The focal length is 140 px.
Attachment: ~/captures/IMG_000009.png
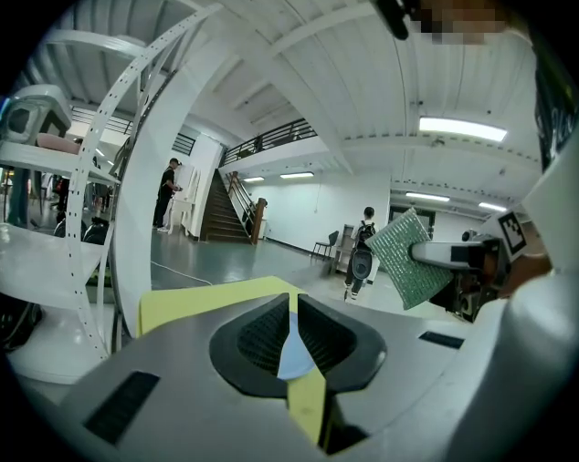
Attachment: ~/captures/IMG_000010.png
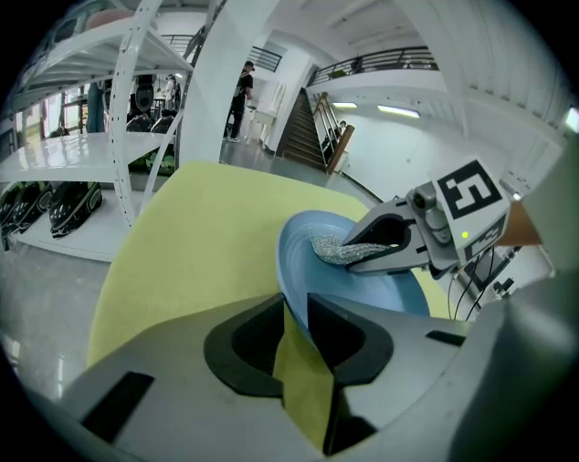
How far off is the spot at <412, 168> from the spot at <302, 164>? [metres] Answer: 2.57 metres
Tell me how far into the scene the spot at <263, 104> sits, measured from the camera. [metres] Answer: 2.72 metres
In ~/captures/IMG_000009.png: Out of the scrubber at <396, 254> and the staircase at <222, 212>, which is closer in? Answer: The scrubber
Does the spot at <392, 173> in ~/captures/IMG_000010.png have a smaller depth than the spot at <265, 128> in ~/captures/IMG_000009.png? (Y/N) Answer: Y
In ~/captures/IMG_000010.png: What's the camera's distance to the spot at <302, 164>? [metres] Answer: 2.86 metres
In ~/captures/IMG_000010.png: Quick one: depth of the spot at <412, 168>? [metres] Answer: 2.34 metres
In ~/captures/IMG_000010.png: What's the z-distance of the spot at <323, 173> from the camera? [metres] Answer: 2.95 metres
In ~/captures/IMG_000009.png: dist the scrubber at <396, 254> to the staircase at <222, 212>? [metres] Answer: 4.12 metres
